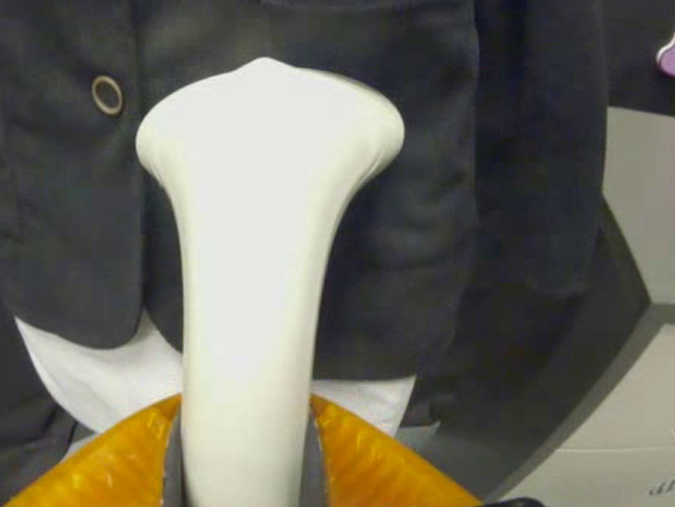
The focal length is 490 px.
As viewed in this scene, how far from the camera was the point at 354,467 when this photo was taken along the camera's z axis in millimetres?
103

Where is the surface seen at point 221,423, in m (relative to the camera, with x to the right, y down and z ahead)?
(-0.026, 0.048, 0.110)

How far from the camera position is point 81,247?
267 millimetres

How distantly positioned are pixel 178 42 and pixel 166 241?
0.401 feet

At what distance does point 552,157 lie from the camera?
8.63 inches

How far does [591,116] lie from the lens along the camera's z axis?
198 mm

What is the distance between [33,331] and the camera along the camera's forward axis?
0.338 meters

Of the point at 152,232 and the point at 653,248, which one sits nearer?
the point at 653,248

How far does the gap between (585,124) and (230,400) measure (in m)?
0.203

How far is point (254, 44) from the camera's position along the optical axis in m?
0.193

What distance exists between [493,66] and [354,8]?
8.1cm

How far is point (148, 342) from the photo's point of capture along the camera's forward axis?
0.302 metres

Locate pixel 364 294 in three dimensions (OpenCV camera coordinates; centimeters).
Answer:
(1.4, 2.4, 25.0)

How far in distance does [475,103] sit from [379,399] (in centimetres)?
20.5

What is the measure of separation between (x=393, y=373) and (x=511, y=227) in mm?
115

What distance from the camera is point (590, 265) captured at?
245 mm

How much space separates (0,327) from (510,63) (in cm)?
112.8

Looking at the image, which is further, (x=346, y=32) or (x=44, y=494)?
(x=346, y=32)

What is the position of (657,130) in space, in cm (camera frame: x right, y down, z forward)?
(28.2, -10.7, 33.3)

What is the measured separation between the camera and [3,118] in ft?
0.767

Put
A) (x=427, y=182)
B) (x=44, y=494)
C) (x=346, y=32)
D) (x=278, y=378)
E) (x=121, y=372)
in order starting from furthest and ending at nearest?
1. (x=121, y=372)
2. (x=427, y=182)
3. (x=346, y=32)
4. (x=278, y=378)
5. (x=44, y=494)

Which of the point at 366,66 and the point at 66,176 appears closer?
the point at 366,66

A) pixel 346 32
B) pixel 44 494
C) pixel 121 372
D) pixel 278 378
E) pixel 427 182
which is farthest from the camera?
pixel 121 372
